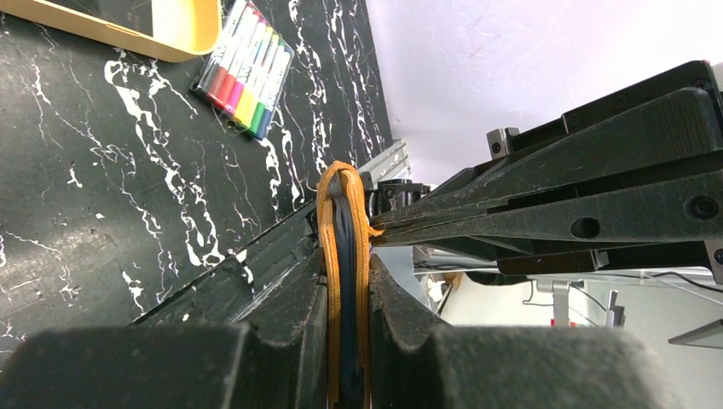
Estimate the camera's range to the spot at 671,41. (Unit: mm) Answer: 560 millimeters
Compute the norm of the vector from the spot at 152,269 to the spot at 671,41. (Unit: mm) Answer: 777 millimeters
How far is the spot at 105,98 away from the spot at 102,31? (Unit: mm) Answer: 54 millimeters
Figure out whether the spot at 152,269 or the spot at 420,144 is nearer the camera. Answer: The spot at 152,269
How far is the spot at 105,98 from where the picture was taken? (Unit: mm) Answer: 306 millimeters
What distance is the spot at 31,270 from the camera at? (Unit: mm) Answer: 262 millimeters
